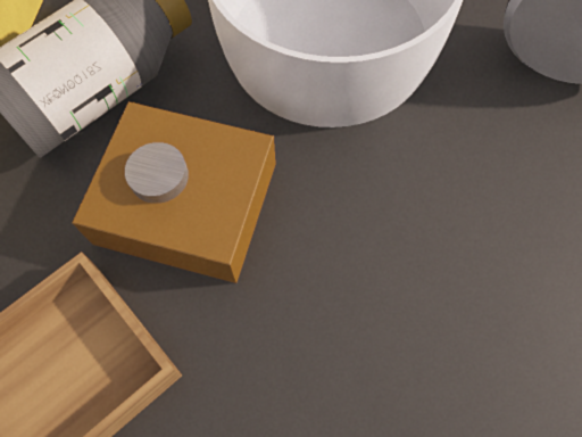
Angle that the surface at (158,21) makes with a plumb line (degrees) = 29
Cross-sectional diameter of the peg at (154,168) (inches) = 1.1
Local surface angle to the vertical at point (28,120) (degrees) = 31
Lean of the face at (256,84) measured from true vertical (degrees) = 6
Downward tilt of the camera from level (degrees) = 67
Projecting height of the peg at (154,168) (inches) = 0.3
